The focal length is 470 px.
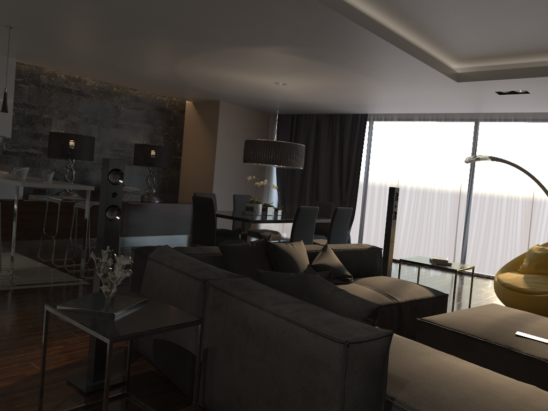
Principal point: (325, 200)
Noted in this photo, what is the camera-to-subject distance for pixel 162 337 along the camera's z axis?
2702 mm

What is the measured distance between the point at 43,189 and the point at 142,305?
5283mm

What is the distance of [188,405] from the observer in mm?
2501

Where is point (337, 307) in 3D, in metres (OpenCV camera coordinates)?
(0.05, 0.49, 2.17)

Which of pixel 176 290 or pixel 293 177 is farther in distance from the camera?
pixel 293 177

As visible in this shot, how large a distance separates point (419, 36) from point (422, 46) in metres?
0.31

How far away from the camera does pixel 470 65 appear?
5210mm

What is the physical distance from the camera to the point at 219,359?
2.24 meters

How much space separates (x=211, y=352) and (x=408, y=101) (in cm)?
511

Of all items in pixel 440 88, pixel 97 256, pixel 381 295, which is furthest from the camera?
pixel 440 88

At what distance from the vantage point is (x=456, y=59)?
5.01 metres

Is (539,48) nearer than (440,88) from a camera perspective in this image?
Yes

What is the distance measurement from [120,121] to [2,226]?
251 cm

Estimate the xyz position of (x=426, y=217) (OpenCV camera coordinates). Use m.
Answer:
(1.69, 0.28, 7.93)

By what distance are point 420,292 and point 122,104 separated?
239 inches

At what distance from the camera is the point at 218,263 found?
3432 mm

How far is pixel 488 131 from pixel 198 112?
498cm

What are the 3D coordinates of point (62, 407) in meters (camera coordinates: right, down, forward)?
(-1.32, 1.04, 2.36)

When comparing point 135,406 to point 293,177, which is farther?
point 293,177

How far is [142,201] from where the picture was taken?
7.68 metres

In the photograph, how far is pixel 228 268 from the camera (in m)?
3.39

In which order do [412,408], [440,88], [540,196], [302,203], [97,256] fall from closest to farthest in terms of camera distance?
[412,408] < [97,256] < [440,88] < [540,196] < [302,203]

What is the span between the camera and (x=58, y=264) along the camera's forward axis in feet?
18.3
